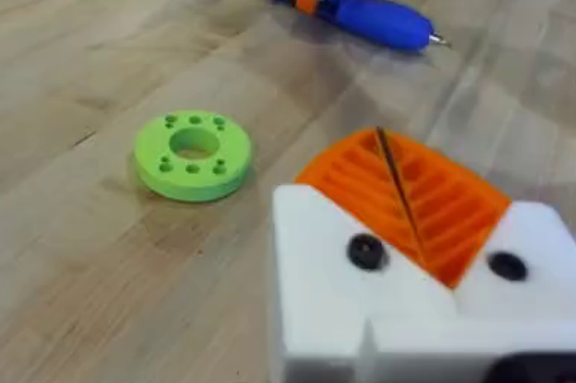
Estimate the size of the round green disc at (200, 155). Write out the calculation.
Real size ≈ 8.4 cm
Edge pixels: (135, 155), (250, 155)
Size in pixels = 250 - 135 = 115 px
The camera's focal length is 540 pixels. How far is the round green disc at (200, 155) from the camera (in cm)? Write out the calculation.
Depth = focal length × real size / size in pixels = 540 × 8.4 / 115 = 39.4 cm
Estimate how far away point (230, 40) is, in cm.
57.6
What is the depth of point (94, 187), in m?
0.389
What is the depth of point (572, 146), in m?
0.482
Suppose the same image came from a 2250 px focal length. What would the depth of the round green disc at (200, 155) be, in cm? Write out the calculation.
Depth = focal length × real size / size in pixels = 2250 × 8.4 / 115 = 164.3 cm
